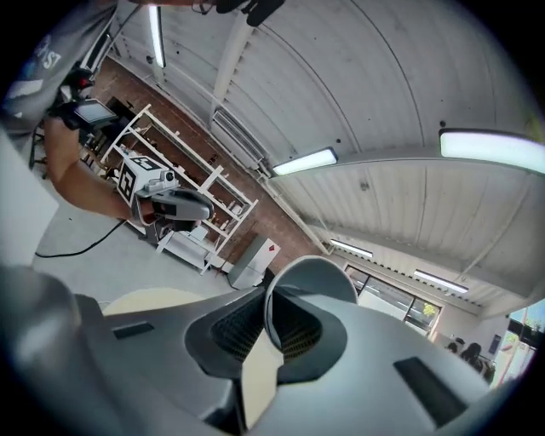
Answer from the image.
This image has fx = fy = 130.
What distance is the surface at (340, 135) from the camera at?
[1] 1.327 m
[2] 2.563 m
1
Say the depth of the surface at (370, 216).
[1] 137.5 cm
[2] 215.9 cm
2
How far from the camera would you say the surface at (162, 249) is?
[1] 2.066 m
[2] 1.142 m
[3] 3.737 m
1
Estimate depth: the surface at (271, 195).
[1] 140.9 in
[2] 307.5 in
1
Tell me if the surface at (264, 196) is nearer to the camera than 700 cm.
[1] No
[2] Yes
2
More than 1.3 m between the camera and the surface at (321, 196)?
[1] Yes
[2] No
1
